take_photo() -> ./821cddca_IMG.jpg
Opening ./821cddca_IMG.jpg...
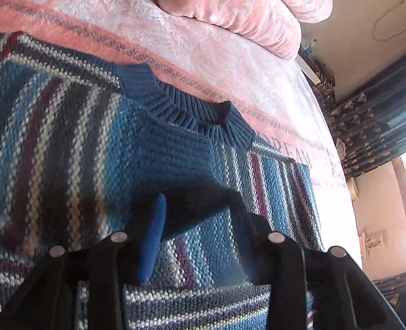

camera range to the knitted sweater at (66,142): 4.7 inches
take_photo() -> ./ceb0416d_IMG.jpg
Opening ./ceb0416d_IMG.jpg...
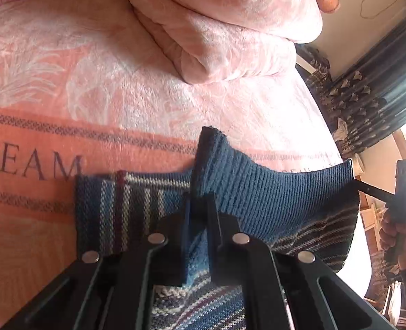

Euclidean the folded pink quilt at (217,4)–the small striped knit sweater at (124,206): 13.9 inches
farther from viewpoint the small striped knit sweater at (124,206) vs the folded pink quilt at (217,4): The folded pink quilt
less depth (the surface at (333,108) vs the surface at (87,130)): The surface at (87,130)
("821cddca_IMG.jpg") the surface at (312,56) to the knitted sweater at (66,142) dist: 91.4 inches
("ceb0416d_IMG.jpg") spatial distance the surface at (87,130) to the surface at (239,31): 14.6 inches
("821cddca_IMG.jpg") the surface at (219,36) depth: 15.1 inches
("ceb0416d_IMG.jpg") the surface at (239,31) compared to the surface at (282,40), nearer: The surface at (239,31)
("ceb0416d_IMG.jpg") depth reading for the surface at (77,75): 11.0 inches
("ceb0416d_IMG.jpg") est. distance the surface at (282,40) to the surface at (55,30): 24.1 inches
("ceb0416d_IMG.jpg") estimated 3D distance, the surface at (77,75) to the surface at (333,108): 108.6 inches
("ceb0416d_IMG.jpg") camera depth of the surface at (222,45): 14.5 inches
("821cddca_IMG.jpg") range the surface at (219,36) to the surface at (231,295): 17.5 inches
